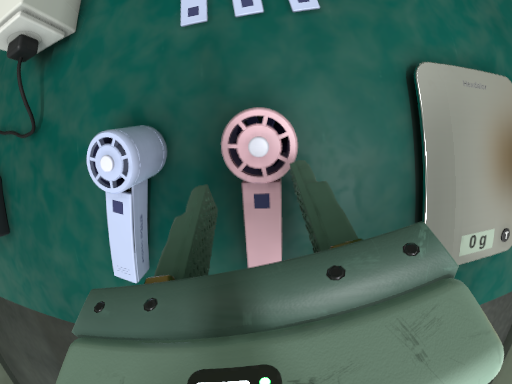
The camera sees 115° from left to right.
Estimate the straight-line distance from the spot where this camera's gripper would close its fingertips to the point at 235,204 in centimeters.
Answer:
9.4

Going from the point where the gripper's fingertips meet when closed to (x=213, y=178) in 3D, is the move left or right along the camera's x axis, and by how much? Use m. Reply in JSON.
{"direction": "left", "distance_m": 0.038}

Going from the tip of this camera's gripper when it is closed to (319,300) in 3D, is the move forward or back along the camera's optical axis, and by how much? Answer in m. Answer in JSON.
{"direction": "back", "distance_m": 0.101}

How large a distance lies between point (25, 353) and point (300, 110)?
3350mm

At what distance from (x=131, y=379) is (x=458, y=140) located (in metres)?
0.30

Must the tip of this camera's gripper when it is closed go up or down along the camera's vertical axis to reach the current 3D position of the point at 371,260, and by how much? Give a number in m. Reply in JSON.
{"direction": "down", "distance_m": 0.020}

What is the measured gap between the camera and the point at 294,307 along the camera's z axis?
0.05 metres

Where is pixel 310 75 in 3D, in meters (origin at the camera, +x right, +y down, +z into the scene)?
(0.052, -0.111, 0.221)

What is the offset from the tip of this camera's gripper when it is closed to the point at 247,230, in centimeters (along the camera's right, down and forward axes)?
(-0.4, 3.4, 5.1)

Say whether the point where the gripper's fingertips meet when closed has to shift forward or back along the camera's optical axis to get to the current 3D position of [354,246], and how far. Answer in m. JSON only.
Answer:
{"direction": "back", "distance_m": 0.090}

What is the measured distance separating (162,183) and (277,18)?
206mm

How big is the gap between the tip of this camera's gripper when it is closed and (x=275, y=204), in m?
0.05

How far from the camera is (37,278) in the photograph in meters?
0.29

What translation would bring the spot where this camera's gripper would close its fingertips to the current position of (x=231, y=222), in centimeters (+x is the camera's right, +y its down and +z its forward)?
(-2.1, 3.2, 9.4)

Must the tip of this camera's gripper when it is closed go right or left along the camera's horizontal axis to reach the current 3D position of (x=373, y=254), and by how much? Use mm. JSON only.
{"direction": "right", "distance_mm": 32}

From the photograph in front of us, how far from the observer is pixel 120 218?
0.21 meters

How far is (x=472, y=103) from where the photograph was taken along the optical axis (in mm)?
190

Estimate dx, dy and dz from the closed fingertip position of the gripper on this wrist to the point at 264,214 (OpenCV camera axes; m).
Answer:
(0.009, 0.020, 0.046)

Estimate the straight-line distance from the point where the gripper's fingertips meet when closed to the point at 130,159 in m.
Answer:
0.10

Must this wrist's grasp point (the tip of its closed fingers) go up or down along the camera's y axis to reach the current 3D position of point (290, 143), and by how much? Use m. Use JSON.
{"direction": "up", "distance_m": 0.030}
